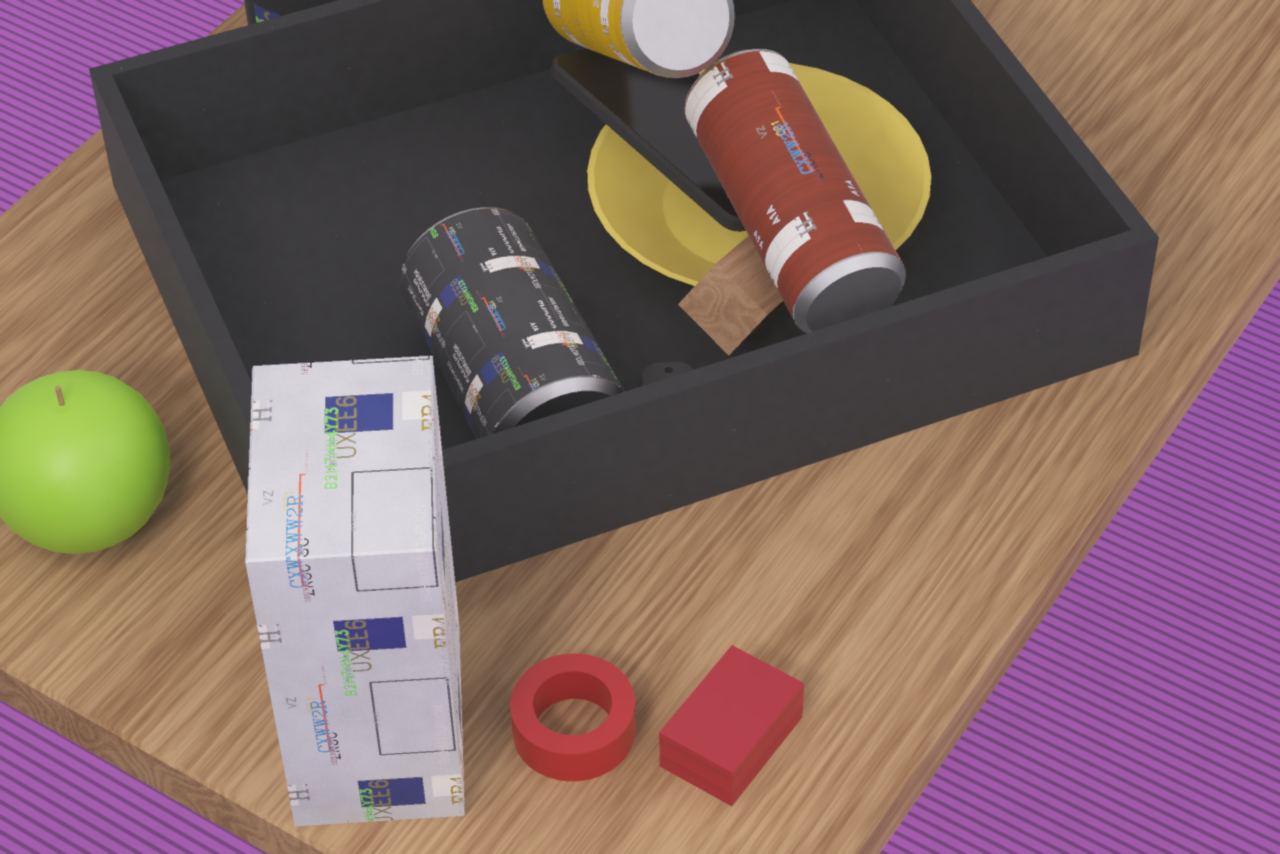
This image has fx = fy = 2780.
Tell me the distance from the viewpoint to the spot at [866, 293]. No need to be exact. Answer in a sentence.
I'd say 47 inches.
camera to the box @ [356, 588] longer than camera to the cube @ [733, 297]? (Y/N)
N
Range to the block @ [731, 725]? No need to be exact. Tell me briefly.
Around 44 inches.
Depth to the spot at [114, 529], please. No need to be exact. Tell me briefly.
Maybe 46 inches.
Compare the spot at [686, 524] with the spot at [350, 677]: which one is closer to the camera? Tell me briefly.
Closer: the spot at [350, 677]
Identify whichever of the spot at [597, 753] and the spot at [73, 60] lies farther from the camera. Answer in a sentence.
The spot at [73, 60] is deeper.
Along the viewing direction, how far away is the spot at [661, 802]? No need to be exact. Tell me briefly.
Approximately 44 inches.
